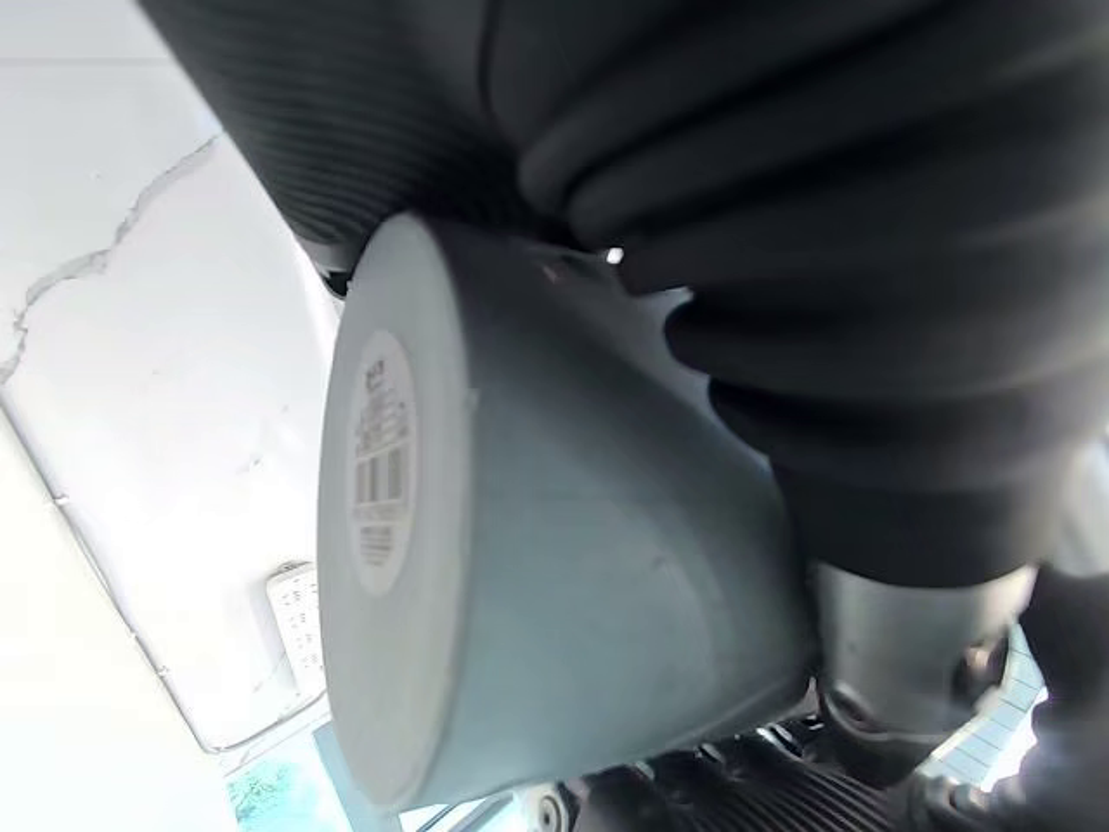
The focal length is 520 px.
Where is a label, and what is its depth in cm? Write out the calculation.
Location: (383, 416)
Edges: (382, 331), (382, 593)
Apparent size = 593 - 331 = 262 px
Actual size ~ 4.0 cm
Distance = focal length * actual size / apparent size = 520 * 4.0 / 262 = 7.9 cm
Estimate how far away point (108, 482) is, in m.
0.529
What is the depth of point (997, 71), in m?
0.039
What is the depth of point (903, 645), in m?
0.070
